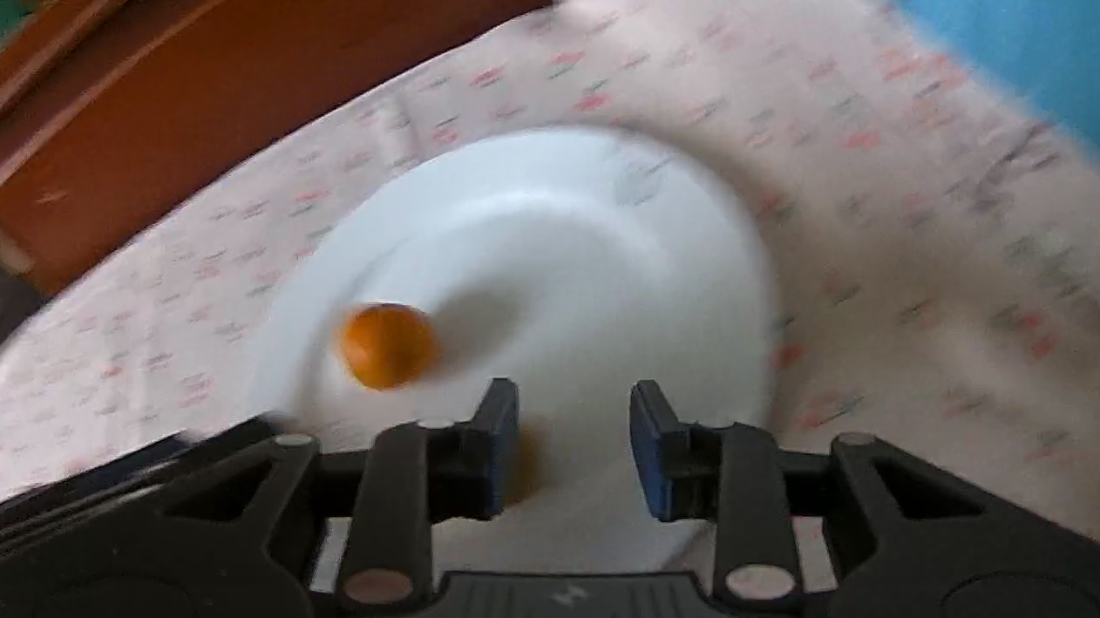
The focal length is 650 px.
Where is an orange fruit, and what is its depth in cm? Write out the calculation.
Position in the image: (385, 342)
Edges: (344, 359), (432, 329)
Apparent span = sqrt((432 - 344)^2 + (359 - 329)^2) = 93 px
Physical span ≈ 3.3 cm
Depth = focal length * physical span / apparent span = 650 * 3.3 / 93 = 23.1 cm
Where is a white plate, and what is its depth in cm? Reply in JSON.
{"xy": [574, 264], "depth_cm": 23.8}
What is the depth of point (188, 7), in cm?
29.5
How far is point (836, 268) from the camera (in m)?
0.206
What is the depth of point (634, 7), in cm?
30.8
